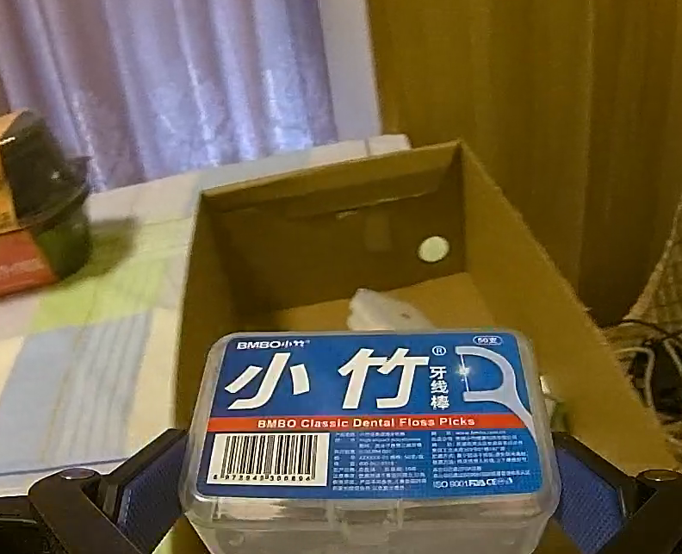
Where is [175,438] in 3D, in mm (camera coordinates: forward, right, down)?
(126, -34, 33)

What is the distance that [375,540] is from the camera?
4.67 inches

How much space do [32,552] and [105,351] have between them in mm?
498

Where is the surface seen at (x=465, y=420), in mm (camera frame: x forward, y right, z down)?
(124, 25, 28)

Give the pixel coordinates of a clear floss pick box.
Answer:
(375, 432)

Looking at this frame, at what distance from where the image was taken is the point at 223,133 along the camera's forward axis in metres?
1.67

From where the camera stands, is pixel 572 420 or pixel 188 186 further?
pixel 188 186

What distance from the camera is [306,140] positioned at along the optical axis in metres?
1.71

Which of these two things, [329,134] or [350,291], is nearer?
[350,291]

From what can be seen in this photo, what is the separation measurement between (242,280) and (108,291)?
7.07 inches

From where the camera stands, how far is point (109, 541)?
0.247ft

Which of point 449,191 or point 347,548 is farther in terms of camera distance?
point 449,191

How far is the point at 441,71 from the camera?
782mm

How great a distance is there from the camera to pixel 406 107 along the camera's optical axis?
805mm

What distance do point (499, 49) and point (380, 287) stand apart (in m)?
0.41

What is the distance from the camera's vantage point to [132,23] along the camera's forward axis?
4.861 feet

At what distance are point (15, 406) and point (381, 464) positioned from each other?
0.50 metres

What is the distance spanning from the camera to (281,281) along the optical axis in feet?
1.78

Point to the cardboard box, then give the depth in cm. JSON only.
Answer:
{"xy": [508, 217], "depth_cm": 40.7}
